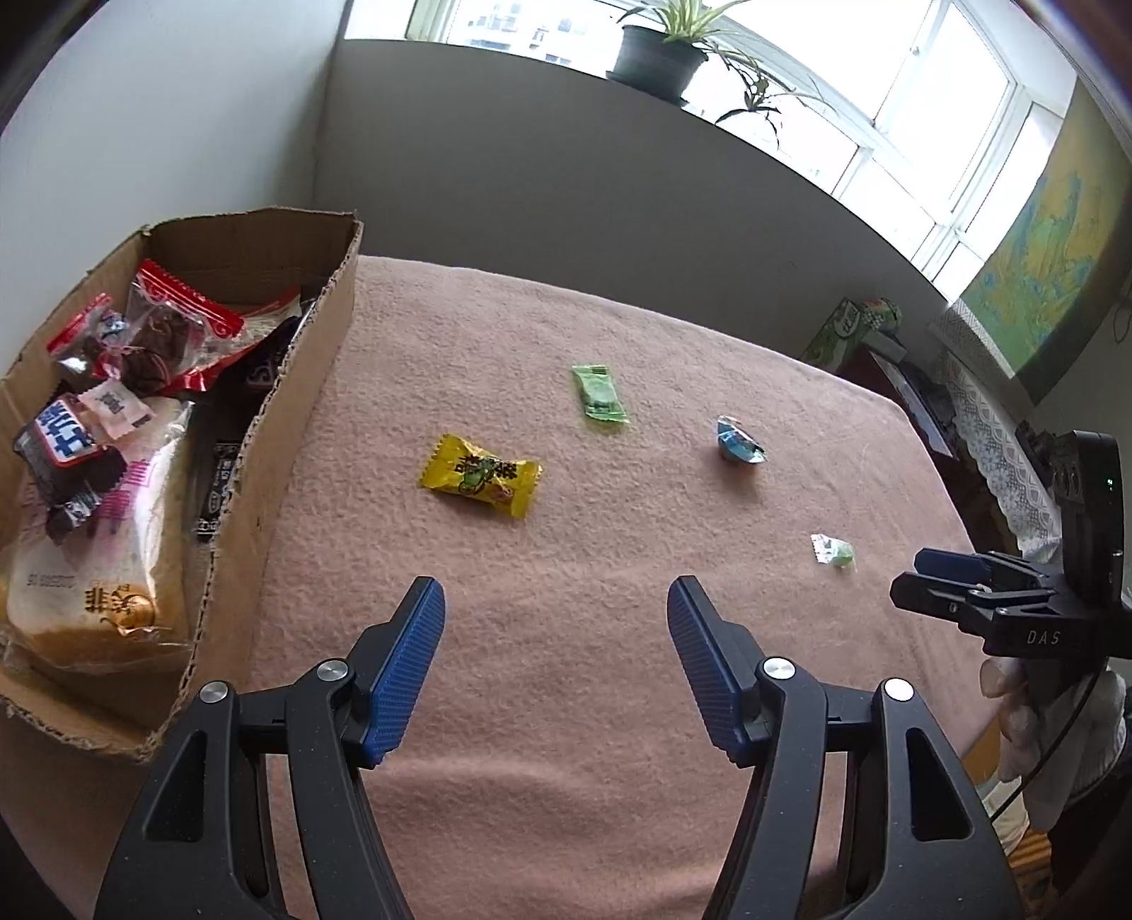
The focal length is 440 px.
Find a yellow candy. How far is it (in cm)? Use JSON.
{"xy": [482, 476], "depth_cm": 18.4}
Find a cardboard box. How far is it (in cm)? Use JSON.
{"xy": [284, 424], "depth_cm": 13.0}
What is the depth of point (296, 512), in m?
0.152
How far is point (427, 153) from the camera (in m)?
0.527
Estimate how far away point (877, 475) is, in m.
0.322
